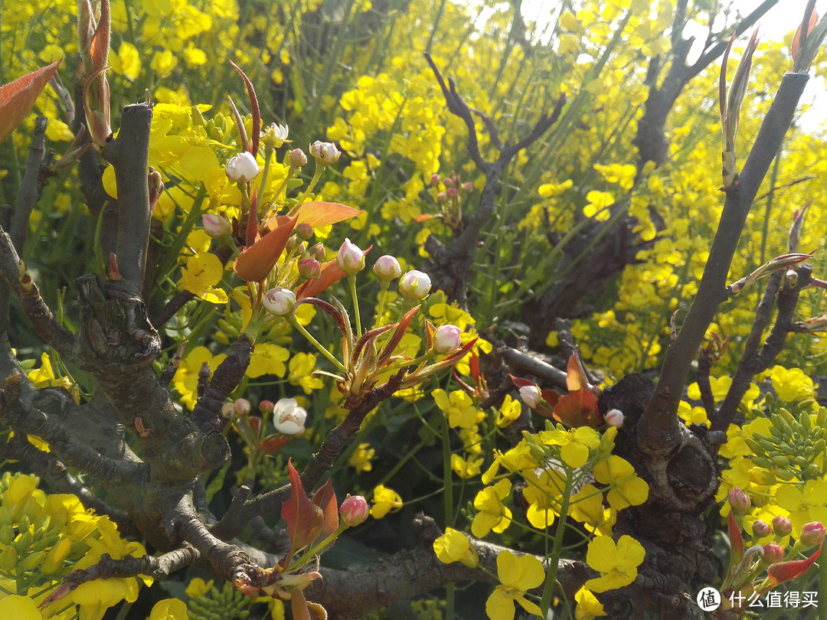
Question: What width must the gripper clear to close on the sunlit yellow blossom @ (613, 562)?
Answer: Approximately 0.027 m.

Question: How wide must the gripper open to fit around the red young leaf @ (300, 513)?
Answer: Approximately 0.016 m.

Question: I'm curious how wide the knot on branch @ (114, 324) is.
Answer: Approximately 0.033 m.

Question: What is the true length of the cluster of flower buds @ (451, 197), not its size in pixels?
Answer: Approximately 0.051 m.

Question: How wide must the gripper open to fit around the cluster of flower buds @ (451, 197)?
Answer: Approximately 0.035 m.

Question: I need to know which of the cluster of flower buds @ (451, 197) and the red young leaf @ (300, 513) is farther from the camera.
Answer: The cluster of flower buds.

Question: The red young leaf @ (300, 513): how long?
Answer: Approximately 0.034 m.

